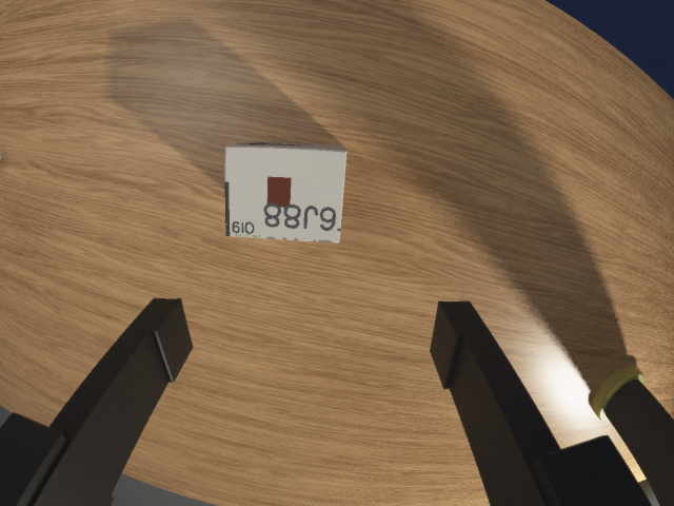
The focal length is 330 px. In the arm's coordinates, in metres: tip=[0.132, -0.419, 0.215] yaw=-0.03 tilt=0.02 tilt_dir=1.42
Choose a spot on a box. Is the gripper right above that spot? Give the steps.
Box: pixel (284, 191)
Where the gripper would land: (321, 220)
Error right in the picture ≈ -0.017 m
Error up in the picture ≈ 0.034 m
Picture right, in the arm's axes = (cos(yaw), sin(yaw)) = (cos(-0.03), sin(-0.03)) = (1.000, -0.030)
Picture up, in the arm's axes = (-sin(yaw), cos(yaw)) = (0.030, 1.000)
Move = error right * picture right + error up * picture up = -0.017 * (1.000, -0.030) + 0.034 * (0.030, 1.000) = (-0.016, 0.035) m
Goal = tip + move = (0.132, -0.419) + (-0.016, 0.035) = (0.116, -0.384) m
Distance to move = sqrt((-0.016)^2 + 0.035^2) = 0.038 m
Lined up (within 0.02 m)? 0.038 >= 0.02, so no
